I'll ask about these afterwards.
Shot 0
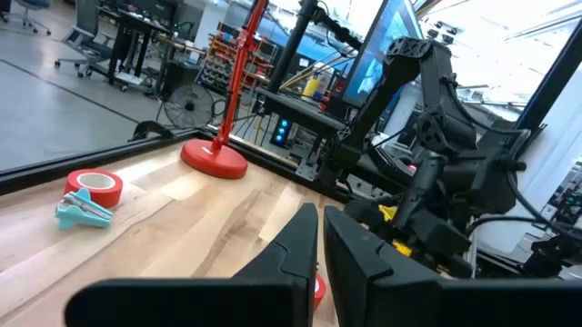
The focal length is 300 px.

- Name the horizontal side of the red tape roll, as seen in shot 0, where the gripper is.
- right
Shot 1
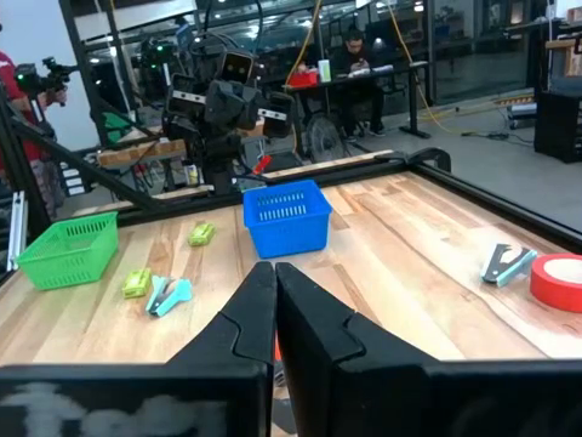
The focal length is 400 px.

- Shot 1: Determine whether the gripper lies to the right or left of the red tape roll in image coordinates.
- left
